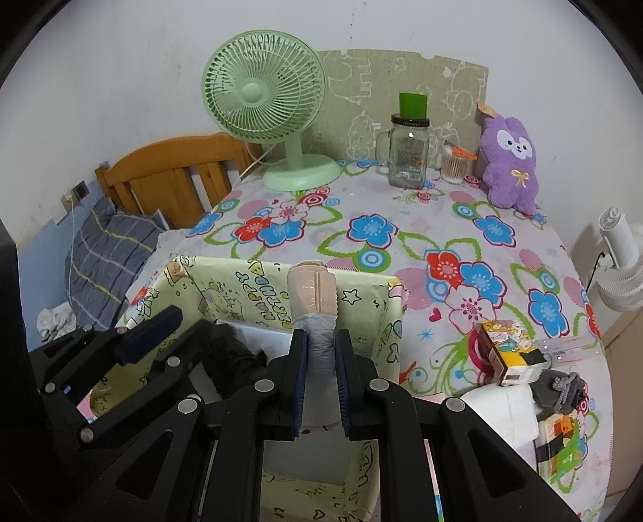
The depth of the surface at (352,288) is 17 cm.
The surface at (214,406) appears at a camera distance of 7 cm.
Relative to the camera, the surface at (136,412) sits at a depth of 7 cm.
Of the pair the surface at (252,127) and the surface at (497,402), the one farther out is the surface at (252,127).
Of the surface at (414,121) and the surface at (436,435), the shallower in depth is the surface at (436,435).
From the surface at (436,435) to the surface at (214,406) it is 8 cm.
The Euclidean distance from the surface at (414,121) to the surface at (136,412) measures 49 cm.
